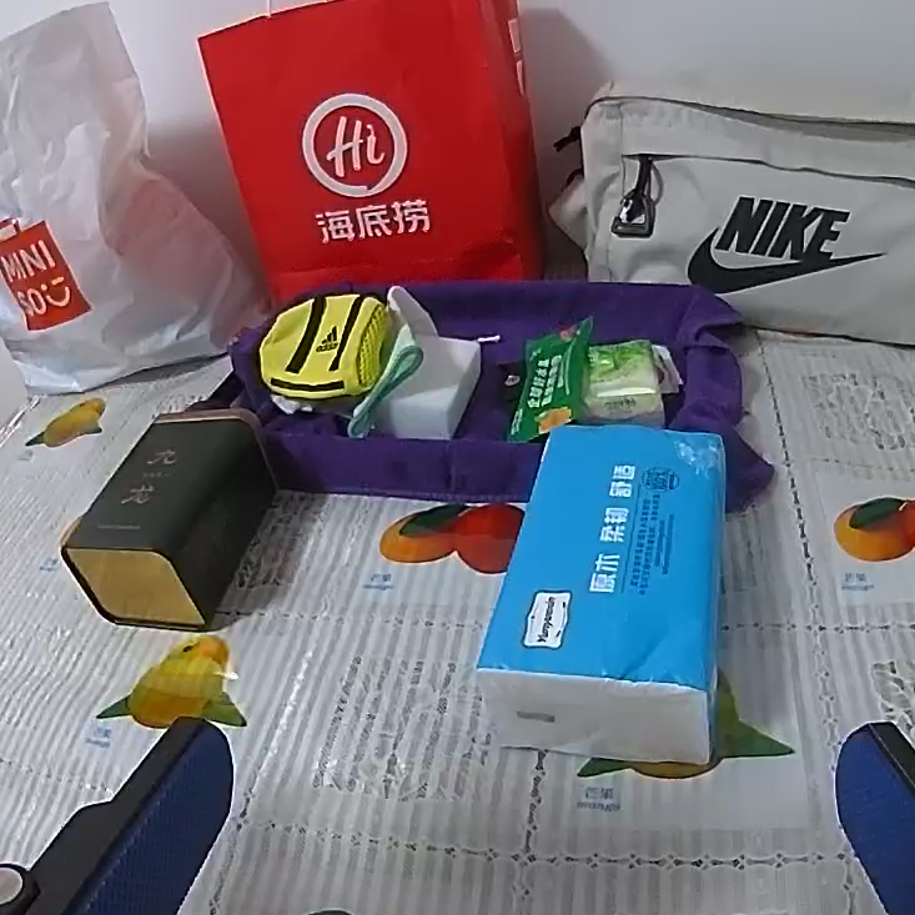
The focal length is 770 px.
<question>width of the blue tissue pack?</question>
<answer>I'd put it at 8.5 centimeters.</answer>
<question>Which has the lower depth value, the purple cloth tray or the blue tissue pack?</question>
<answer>The blue tissue pack is nearer.</answer>
